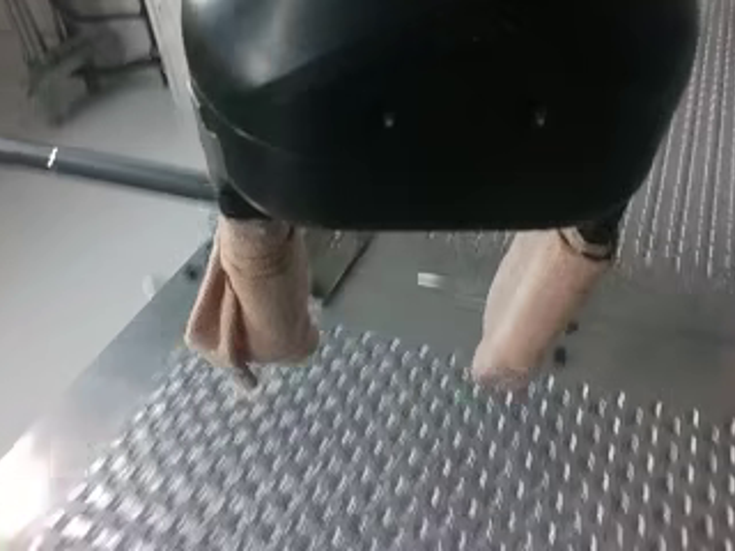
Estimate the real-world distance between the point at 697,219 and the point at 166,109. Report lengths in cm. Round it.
189 cm
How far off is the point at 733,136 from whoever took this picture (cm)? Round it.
61 cm
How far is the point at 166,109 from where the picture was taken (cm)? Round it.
214 cm
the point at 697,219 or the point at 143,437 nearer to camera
The point at 143,437
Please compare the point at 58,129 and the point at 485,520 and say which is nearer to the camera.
The point at 485,520
